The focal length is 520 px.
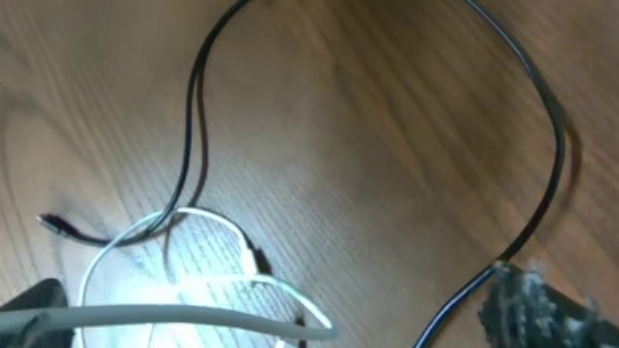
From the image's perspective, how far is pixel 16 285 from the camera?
38.3cm

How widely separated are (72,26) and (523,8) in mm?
341

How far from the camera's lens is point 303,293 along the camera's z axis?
33.4 centimetres

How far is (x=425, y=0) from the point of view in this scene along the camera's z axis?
344 mm

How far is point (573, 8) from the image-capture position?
0.323m

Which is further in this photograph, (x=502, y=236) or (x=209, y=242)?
(x=209, y=242)

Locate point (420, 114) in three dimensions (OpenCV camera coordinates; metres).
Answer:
(0.070, -0.038, 0.334)

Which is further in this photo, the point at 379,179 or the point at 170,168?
the point at 170,168

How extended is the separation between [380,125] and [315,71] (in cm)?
5.9

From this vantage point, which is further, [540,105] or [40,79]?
[40,79]

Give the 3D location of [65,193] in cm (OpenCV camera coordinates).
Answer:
(-18.9, 1.6, 38.4)

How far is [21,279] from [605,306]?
1.284ft

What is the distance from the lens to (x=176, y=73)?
37.7 centimetres

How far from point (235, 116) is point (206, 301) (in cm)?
12.9

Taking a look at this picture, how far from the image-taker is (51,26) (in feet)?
1.347

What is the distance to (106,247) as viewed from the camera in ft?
1.211

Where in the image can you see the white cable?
(173, 315)

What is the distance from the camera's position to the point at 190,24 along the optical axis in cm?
38.0
